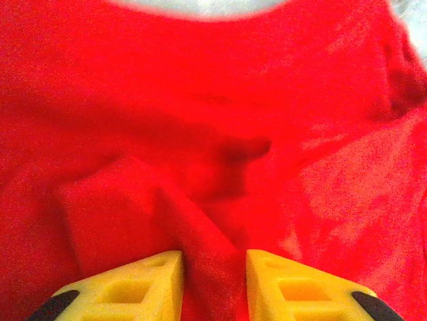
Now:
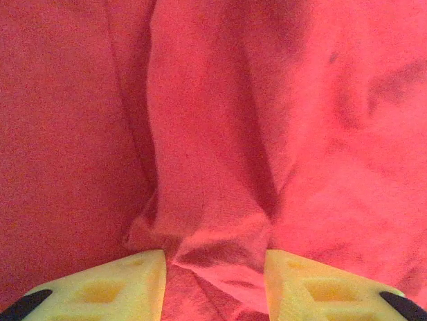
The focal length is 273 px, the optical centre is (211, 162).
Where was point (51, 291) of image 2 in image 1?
on the gripper
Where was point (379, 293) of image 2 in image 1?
on the gripper
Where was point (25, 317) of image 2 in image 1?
on the gripper
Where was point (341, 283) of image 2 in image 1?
on the gripper
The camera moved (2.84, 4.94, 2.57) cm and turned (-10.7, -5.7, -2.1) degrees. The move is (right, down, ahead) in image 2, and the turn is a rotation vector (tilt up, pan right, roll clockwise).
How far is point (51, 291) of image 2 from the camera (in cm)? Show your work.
In image 1: it moves with the camera, so can't triangulate
Depth ≈ 6.3 cm
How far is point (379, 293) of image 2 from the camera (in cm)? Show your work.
In image 1: it moves with the camera, so can't triangulate
Depth ≈ 6.2 cm
